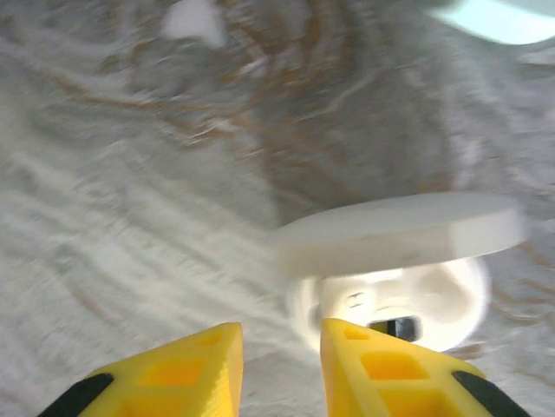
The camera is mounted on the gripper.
Input: Tell me the distance between the charging case at 390,300 and pixel 53,227. [centimeters]
Output: The distance is about 13 centimetres.
Input: Depth to the charging case at 390,300, please. [centimeters]
Output: Approximately 11 centimetres.
Input: Estimate the true distance between pixel 414,34 and the earbud at 195,19. [centimeters]
Output: Roughly 7 centimetres in a straight line.
Input: Along the viewing direction, how far away is pixel 107,127 in centimeters?
Output: Approximately 12 centimetres.
